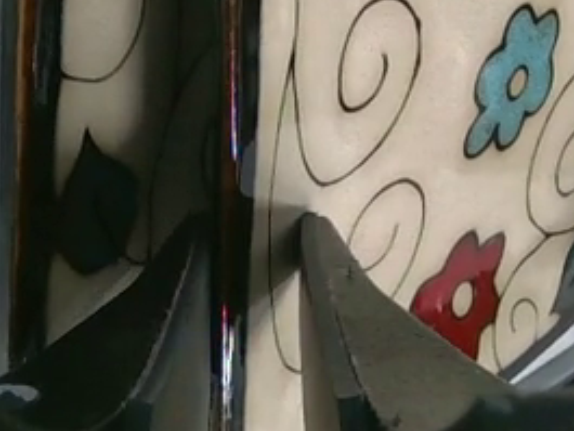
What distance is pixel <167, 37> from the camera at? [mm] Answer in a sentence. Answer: I'd estimate 113 millimeters.
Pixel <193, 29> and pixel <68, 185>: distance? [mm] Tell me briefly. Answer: About 28 millimeters apart.
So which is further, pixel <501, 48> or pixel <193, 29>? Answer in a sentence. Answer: The farther one is pixel <501, 48>.
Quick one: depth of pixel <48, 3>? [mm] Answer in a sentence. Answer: Pixel <48, 3> sits about 99 millimeters away.
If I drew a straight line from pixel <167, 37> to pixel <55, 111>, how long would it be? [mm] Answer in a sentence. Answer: It comes to 19 millimeters.
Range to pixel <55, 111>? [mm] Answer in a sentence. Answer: The camera is 107 millimeters from pixel <55, 111>.
